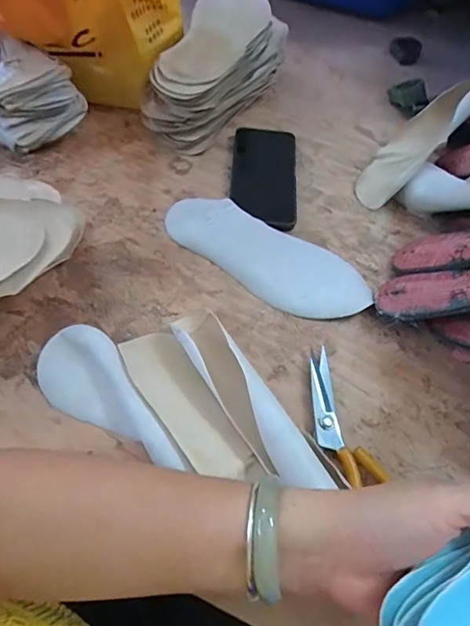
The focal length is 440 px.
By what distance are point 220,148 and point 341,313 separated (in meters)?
0.27

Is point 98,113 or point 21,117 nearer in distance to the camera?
point 21,117

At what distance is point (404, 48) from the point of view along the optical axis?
0.71 meters

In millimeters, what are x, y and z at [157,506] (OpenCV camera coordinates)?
(-46, 115, 262)

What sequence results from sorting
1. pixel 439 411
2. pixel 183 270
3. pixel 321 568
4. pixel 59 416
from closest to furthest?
pixel 321 568 < pixel 59 416 < pixel 439 411 < pixel 183 270

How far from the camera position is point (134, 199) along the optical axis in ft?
1.66

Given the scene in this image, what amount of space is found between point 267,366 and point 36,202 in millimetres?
262

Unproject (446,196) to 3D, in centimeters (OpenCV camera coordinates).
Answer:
(23.0, -12.7, 48.5)

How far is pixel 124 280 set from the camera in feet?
1.46

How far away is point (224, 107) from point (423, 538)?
0.51 m

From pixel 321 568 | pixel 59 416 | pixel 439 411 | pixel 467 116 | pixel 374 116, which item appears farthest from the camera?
pixel 374 116

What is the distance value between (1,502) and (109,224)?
31.1 centimetres

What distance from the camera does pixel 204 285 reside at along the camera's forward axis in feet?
1.49

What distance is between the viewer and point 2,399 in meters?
0.37

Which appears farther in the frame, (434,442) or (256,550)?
(434,442)

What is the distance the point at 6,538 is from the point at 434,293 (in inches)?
15.00

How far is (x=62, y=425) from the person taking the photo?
1.184 ft

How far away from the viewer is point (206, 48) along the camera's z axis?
503mm

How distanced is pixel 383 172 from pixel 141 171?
300mm

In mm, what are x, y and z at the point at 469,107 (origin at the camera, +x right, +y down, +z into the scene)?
(298, -261, 568)

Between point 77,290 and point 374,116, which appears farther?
point 374,116

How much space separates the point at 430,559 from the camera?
0.774 ft

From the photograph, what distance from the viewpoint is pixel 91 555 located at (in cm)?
25.4
